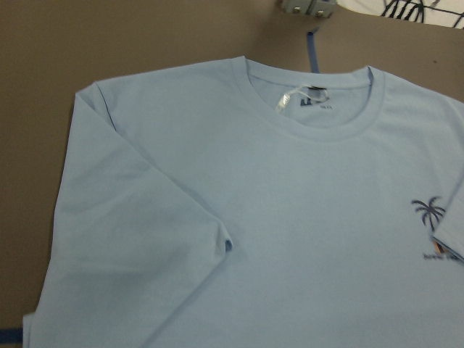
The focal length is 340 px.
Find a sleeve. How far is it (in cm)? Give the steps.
Location: (138, 244)
Edges: (54, 213), (226, 252)
Size in the image = √((226 - 54)² + (252 - 213)²) = 176 px
Actual size ≈ 14.3 cm
Distance from the camera = focal length × actual size / size in the image = 340 × 14.3 / 176 = 27.6 cm
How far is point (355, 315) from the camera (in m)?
0.284
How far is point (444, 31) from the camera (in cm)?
49.7
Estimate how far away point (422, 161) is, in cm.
37.6
